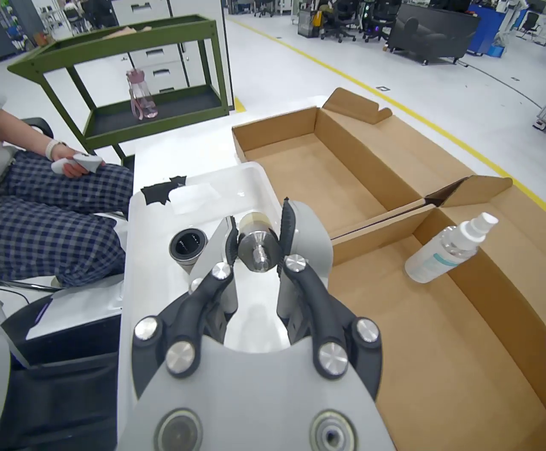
Distance (point (68,283), point (256,166)) (cm)	64.2
camera-to-point (155,350) distance (cm)	6.4
depth at point (256,166) (cm)	31.1
point (68,283) depth estimate (cm)	55.3
camera-to-point (163,52) distance (cm)	144.1
estimated 3D distance, point (45,261) to point (155,350) (cm)	62.2
range to point (45,261) (cm)	45.9
point (163,52) to point (450,199) dist (cm)	194.1
